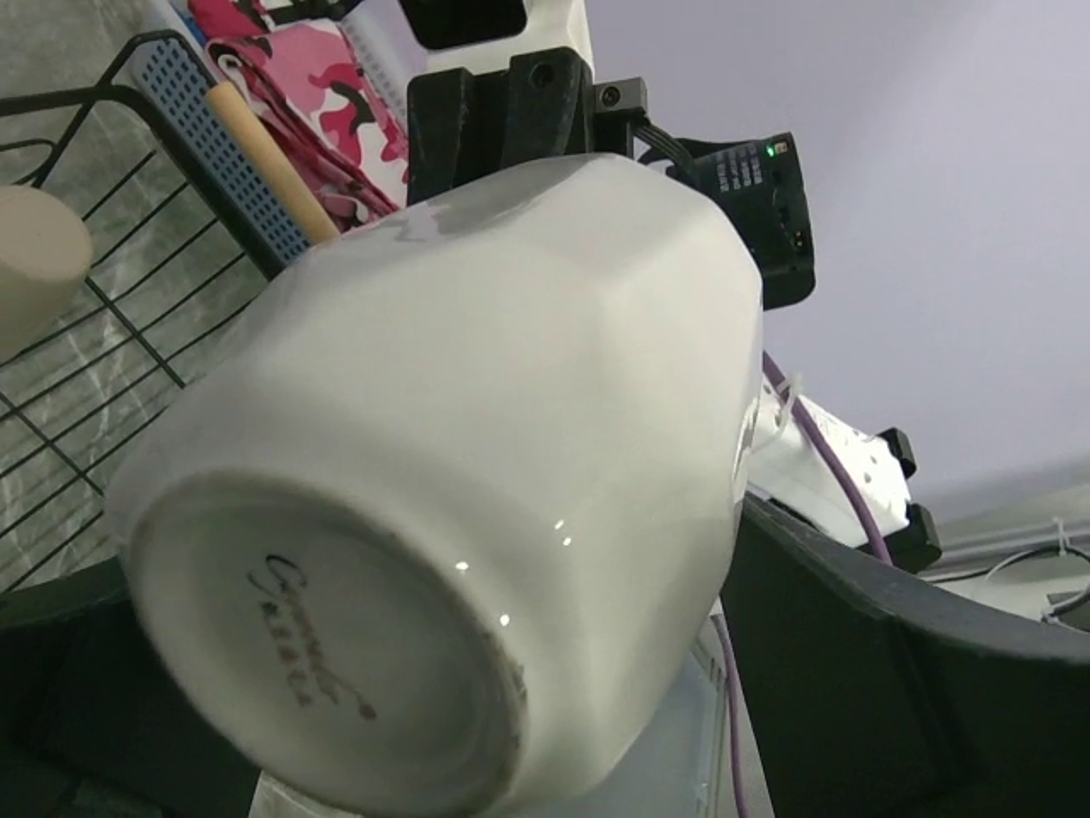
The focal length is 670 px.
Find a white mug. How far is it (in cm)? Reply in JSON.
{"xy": [426, 535], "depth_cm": 6.2}
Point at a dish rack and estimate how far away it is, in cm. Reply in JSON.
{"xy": [70, 379], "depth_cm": 45.2}
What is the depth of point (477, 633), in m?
0.064
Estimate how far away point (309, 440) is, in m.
0.063
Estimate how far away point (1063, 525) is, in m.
0.784
